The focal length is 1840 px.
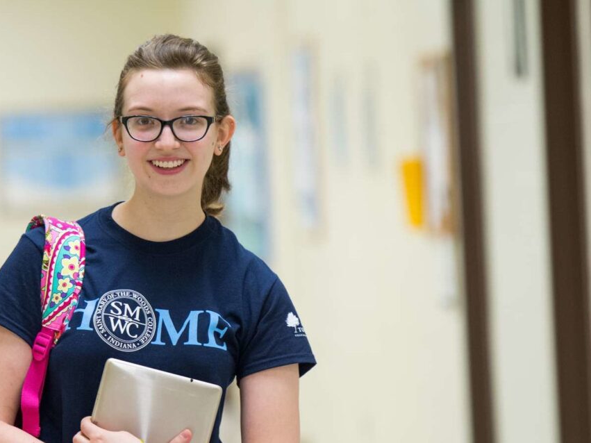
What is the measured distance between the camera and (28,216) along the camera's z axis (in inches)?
705

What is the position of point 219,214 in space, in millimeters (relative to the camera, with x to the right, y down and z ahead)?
(-135, -13, 3278)

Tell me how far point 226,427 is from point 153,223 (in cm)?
1050

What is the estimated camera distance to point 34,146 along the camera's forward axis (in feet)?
58.3

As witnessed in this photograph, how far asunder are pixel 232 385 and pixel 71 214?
358 centimetres

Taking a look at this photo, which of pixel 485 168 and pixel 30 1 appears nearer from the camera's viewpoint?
pixel 485 168

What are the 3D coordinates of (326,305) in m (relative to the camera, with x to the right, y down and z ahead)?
(0.18, 0.49, 10.86)

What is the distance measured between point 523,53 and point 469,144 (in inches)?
31.8

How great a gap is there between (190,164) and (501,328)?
4.48 metres

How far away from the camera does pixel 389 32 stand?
28.6 feet

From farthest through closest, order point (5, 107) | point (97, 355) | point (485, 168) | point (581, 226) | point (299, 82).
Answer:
point (5, 107) → point (299, 82) → point (485, 168) → point (581, 226) → point (97, 355)

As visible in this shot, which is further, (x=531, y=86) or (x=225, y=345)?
(x=531, y=86)

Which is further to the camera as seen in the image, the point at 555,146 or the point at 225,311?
the point at 555,146

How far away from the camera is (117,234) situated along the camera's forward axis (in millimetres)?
2910

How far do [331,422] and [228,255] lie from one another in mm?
7787

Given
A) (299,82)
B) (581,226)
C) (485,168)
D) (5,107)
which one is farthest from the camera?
(5,107)

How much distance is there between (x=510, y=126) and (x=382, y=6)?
6.87ft

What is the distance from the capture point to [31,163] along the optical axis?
17881 mm

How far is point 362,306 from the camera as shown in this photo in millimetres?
9555

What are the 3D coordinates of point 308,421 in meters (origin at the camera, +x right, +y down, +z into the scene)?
(0.08, 1.26, 11.59)

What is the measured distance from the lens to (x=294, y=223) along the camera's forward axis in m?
12.0

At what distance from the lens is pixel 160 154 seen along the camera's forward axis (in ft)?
9.25

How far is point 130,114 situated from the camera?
2.82 meters
